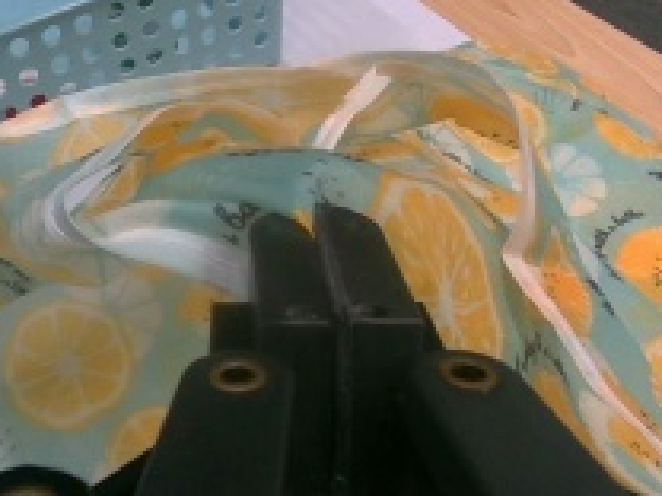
i need the depth for the point at (233,325)
Answer:
About 90mm
the depth at the point at (609,125)?
Answer:
About 342mm
Calculate the distance from the point at (233,325) to the point at (335,322).
Answer:
About 15mm
Estimate the camera's range to the point at (335,322).
Answer:
About 82mm
Tell which is farther away: the point at (609,135) or the point at (230,338).
Answer:
The point at (609,135)
Tell me how far into the scene the point at (396,332) sits, measured from the camera.
Answer:
About 80mm
Depth of the point at (619,138) from the viewer?
Answer:
About 336mm
